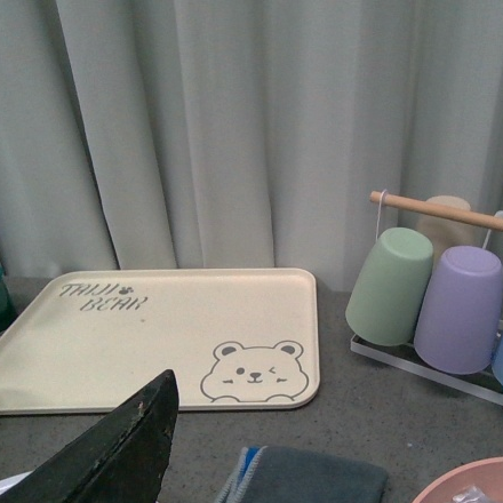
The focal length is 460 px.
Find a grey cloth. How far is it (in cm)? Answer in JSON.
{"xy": [301, 493], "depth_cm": 36.3}
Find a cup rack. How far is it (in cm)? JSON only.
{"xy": [498, 220], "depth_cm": 48.6}
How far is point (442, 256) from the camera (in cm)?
41.2
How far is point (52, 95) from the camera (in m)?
0.534
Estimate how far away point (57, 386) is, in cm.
48.6
